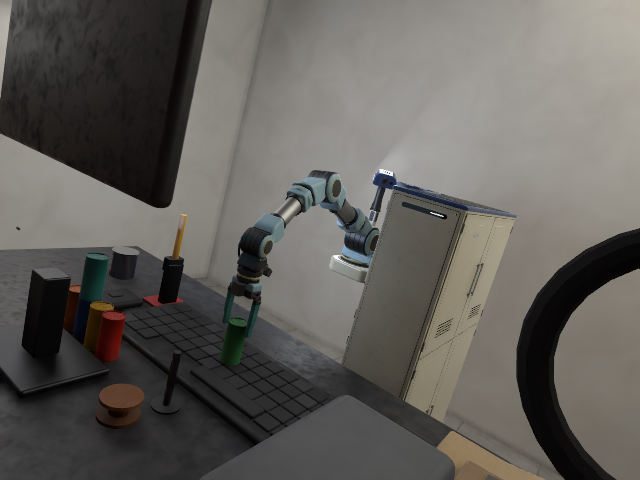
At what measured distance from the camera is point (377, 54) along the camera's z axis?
3349 millimetres

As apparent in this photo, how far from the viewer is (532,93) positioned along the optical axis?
2751mm

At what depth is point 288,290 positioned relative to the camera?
3862 millimetres

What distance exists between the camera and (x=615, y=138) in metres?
2.512

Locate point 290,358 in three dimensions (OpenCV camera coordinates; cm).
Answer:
(-9.6, 38.4, 142.7)

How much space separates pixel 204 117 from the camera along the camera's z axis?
381.1cm

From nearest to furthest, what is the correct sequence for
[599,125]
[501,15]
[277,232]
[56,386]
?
[56,386] < [277,232] < [599,125] < [501,15]

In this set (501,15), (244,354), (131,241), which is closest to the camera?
(244,354)

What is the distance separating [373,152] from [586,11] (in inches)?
61.13

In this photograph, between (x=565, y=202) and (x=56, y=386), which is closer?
(x=56, y=386)

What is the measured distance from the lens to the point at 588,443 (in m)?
2.605

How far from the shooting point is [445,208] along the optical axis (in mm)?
1349

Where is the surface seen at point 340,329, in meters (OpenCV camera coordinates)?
(0.166, 0.725, 3.566)

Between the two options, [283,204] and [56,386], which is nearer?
[56,386]

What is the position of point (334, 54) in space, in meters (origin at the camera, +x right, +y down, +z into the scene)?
(0.117, -1.503, 3.565)

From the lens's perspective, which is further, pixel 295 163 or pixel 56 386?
pixel 295 163

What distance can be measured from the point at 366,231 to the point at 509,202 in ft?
5.161

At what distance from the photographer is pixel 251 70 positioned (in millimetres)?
4055

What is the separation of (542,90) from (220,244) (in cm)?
301.5

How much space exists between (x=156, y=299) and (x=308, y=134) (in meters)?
2.478

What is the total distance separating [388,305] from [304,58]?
289.5 centimetres

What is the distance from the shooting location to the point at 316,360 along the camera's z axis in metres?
1.462

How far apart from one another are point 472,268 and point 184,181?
2.926m
